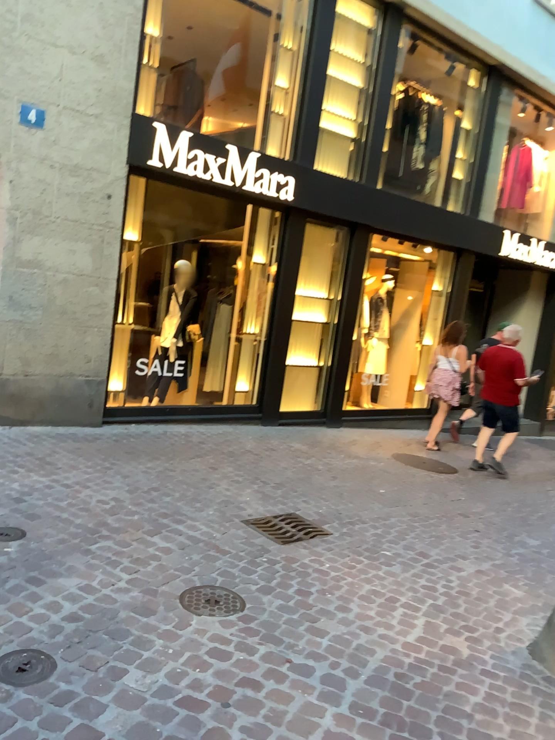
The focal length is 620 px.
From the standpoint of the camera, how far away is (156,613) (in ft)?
8.40

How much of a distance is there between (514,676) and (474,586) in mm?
928

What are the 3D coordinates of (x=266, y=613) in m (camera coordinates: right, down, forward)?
(-0.05, 1.11, 2.72)

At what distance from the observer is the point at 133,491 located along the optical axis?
4055 millimetres

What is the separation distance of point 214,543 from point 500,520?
244cm

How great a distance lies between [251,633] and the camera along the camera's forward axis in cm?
252

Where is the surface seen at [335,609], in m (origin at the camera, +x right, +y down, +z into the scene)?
(0.27, 1.15, 2.85)

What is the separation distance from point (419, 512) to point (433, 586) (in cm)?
134

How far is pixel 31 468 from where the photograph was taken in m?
4.11

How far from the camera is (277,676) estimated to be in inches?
87.1

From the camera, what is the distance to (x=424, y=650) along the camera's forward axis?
8.44 ft

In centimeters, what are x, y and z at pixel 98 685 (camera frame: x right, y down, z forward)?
(-59, 107, 203)

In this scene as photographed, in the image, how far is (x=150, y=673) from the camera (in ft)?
7.00

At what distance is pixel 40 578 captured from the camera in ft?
8.82

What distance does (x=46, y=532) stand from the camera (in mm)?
3170
